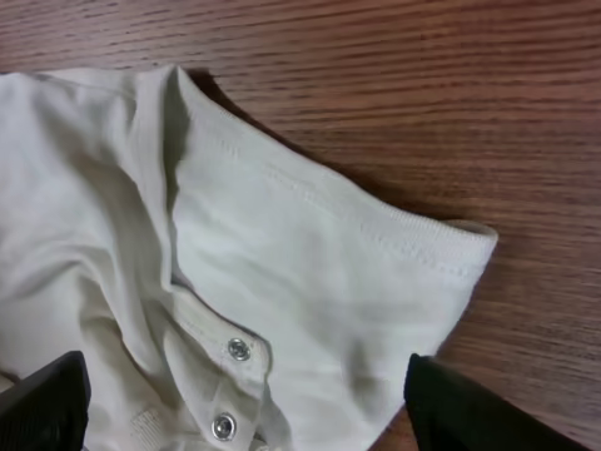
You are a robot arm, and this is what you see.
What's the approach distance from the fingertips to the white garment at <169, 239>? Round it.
7 cm

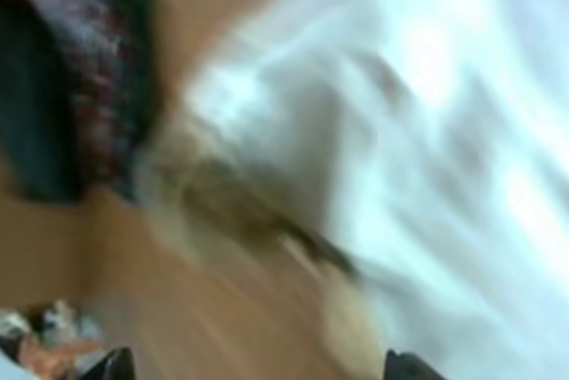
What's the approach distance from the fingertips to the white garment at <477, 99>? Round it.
10 cm

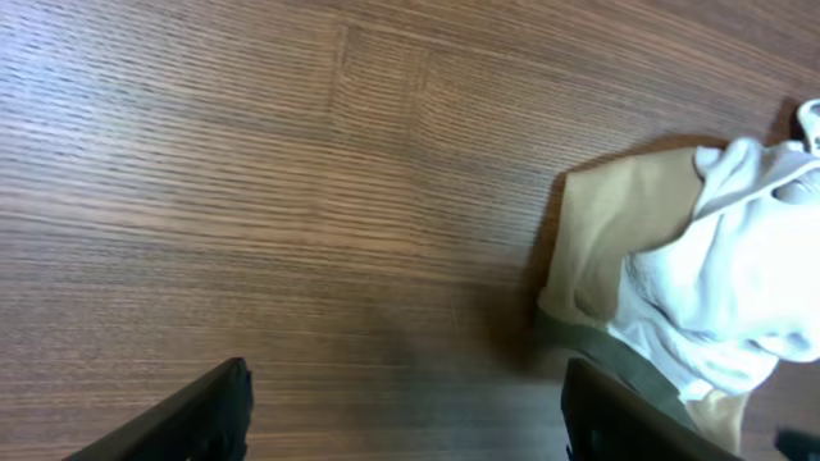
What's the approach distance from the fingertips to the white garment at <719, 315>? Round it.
11 cm

